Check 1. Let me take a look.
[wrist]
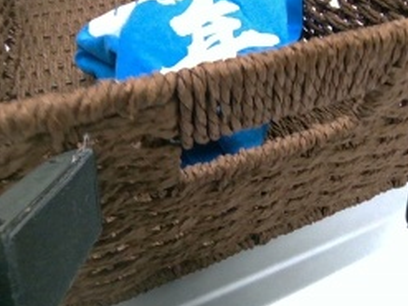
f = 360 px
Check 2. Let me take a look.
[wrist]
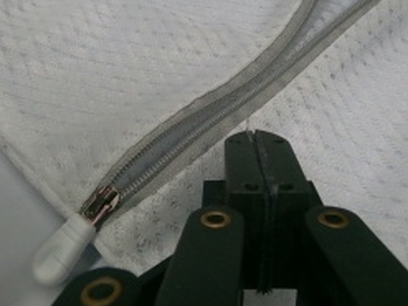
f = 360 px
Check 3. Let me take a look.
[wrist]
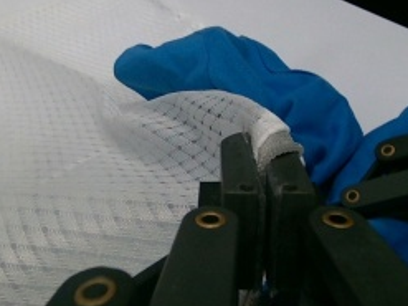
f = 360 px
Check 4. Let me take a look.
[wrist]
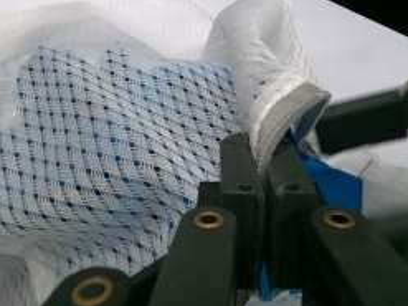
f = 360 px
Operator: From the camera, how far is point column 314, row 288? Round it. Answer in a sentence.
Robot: I'd say 7 centimetres.
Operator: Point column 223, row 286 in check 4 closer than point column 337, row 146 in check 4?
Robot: yep
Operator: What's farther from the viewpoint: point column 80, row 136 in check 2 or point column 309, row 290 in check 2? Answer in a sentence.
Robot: It would be point column 80, row 136 in check 2.
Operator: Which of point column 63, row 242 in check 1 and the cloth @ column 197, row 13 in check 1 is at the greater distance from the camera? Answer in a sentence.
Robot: It would be the cloth @ column 197, row 13 in check 1.
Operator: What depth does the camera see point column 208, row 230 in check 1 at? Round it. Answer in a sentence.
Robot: I'd estimate 16 centimetres.
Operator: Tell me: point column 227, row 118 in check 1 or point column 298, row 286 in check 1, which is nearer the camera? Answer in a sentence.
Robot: Point column 227, row 118 in check 1 is closer.
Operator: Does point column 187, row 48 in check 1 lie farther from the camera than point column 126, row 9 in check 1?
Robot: nope
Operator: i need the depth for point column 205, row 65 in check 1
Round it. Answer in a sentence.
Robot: Its depth is about 10 centimetres.
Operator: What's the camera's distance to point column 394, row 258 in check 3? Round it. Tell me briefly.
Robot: Approximately 6 centimetres.
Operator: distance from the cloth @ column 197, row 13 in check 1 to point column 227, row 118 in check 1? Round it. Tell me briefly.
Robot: Roughly 10 centimetres in a straight line.
